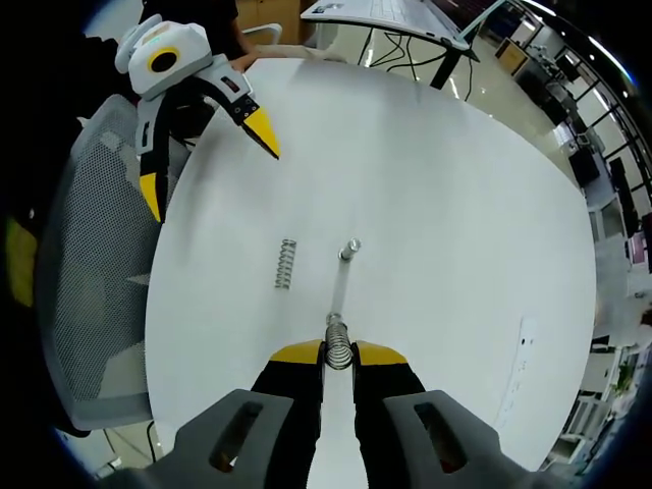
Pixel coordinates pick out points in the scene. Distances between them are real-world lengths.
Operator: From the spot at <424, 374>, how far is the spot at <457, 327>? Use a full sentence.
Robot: The distance of the spot at <424, 374> from the spot at <457, 327> is about 0.074 m.
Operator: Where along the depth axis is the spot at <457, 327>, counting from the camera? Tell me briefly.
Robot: The scene depth at the spot at <457, 327> is 0.234 m.
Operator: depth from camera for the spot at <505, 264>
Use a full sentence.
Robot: From the lens, the spot at <505, 264> is about 0.261 m away.
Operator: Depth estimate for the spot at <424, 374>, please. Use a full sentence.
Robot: The estimated depth of the spot at <424, 374> from the camera is 0.218 m.
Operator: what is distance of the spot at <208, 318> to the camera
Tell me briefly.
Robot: The spot at <208, 318> sits 0.208 m from the camera.
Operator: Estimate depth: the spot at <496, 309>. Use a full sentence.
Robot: Seen from the camera, the spot at <496, 309> lies at a depth of 0.244 m.
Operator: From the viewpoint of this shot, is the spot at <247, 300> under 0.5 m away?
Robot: yep
